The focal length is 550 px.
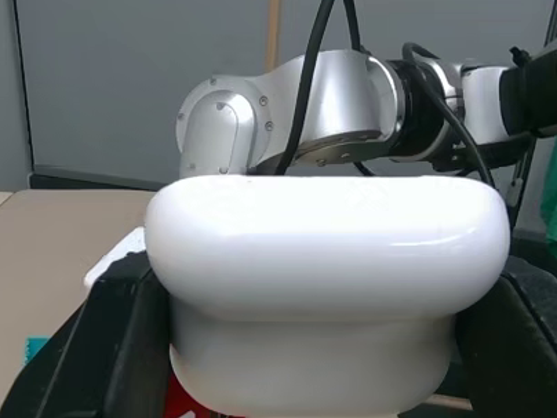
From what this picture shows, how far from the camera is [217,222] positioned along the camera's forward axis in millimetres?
73

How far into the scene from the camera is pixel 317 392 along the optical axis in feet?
0.285

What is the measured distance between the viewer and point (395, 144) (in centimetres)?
33.4

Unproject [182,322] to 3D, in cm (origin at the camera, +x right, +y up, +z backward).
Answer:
(-1.5, -1.8, -8.6)

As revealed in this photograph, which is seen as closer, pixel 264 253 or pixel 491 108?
pixel 264 253

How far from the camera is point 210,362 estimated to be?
85 millimetres

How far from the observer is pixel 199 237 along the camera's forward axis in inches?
2.87

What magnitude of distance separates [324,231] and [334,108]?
9.05 inches

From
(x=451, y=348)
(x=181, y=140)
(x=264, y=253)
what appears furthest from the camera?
(x=181, y=140)

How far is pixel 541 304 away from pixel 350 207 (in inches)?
1.11

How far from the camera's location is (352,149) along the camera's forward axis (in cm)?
31.4

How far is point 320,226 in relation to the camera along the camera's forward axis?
0.074m

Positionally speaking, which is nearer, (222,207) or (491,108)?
(222,207)

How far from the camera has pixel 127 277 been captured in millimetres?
81

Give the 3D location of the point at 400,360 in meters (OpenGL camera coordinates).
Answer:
(0.020, -0.024, -0.087)

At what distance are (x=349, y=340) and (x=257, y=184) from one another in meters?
0.029

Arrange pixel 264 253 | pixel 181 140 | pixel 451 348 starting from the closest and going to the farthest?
pixel 264 253, pixel 451 348, pixel 181 140

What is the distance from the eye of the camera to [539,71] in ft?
1.084

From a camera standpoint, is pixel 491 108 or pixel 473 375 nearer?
pixel 473 375

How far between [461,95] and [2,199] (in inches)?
21.19

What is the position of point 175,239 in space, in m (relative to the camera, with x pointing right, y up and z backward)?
(-0.014, -0.004, -0.074)
